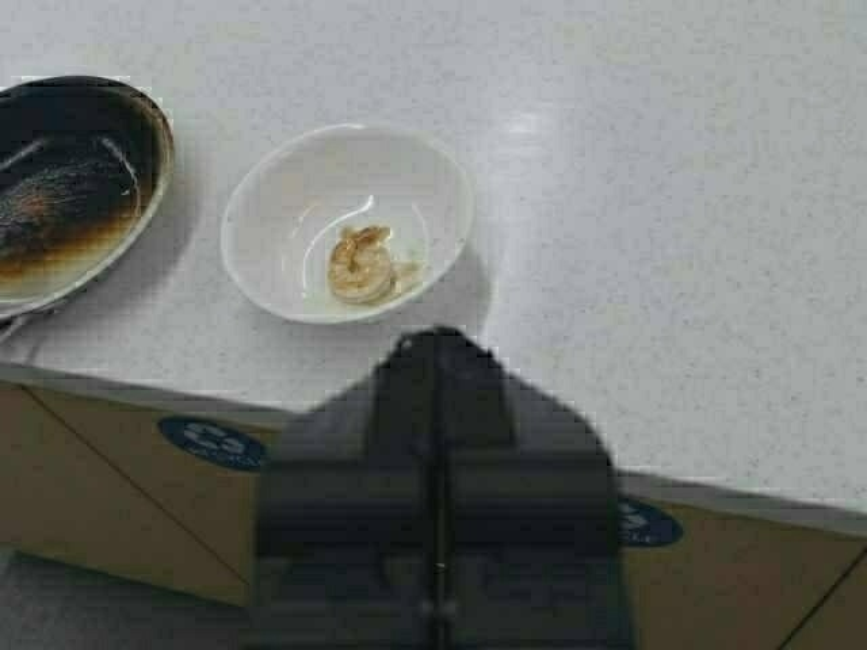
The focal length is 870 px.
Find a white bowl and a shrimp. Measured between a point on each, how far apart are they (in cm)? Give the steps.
White bowl: at (347, 175), depth ≈ 51.1 cm
Shrimp: at (359, 267), depth ≈ 47.8 cm
Difference in the image plane ≈ 5.7 cm
Depth difference = 51.1 − 47.8 = 3.3 cm
Straight-line distance = √(difference in the image plane² + depth difference²) = √(5.7² + 3.3²) = 6.6 cm
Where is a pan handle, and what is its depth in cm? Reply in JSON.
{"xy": [7, 328], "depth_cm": 50.2}
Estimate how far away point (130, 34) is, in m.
0.63
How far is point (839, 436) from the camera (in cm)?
42.6
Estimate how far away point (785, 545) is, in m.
0.49
